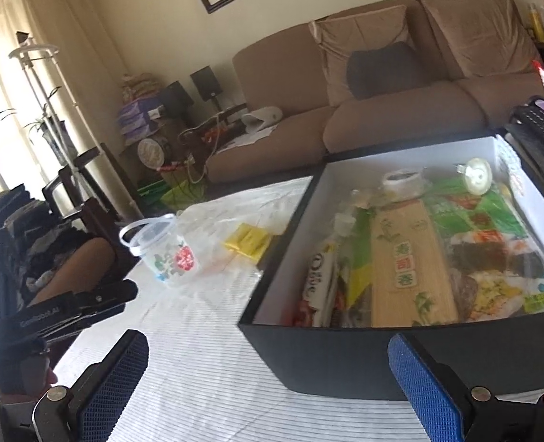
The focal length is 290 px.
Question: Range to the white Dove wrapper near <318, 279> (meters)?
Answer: Estimated at 0.289 m.

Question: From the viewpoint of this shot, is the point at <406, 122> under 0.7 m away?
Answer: No

